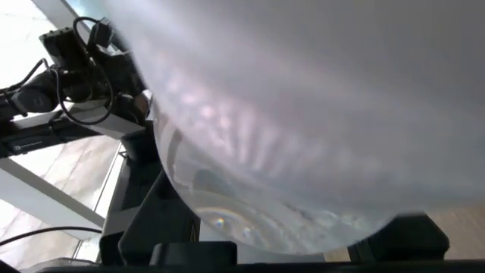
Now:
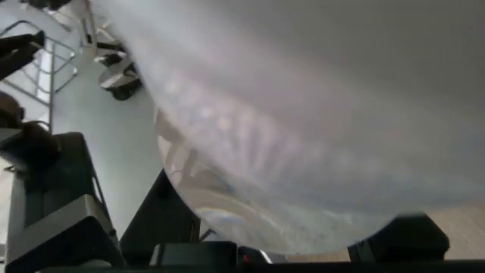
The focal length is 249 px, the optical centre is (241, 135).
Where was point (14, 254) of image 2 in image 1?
[108, 230]
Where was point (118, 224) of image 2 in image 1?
hidden
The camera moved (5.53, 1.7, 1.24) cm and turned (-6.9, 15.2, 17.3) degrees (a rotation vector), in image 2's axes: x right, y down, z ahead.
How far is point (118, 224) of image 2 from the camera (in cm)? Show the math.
Match in image 1: hidden, so can't triangulate
Depth by eye ≈ 146.7 cm
